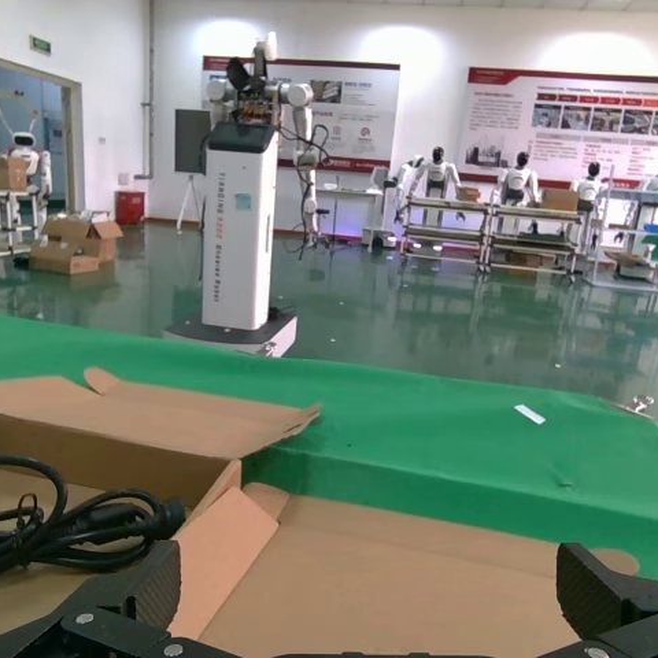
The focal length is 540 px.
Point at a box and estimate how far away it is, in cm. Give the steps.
Location: (554, 199)
Edges: (543, 197), (577, 201)
Span in pixels = √((577 - 543)² + (201 - 197)²) = 34 px
True span ≈ 35.5 cm
Depth = focal length · true span / span in pixels = 540 · 35.5 / 34 = 563.8 cm
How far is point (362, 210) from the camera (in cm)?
659.5
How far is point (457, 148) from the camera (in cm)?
634.6
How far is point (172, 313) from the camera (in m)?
3.766
